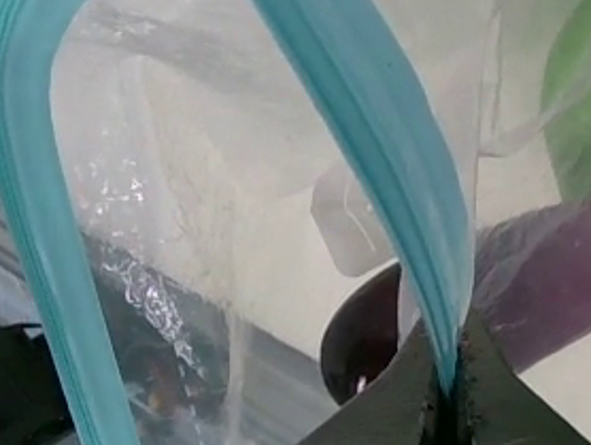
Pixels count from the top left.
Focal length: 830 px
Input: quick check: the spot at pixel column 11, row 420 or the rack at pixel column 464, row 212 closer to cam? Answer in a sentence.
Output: I can't tell, because I don't see any rack.
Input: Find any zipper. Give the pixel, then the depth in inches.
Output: column 379, row 103, 5 inches
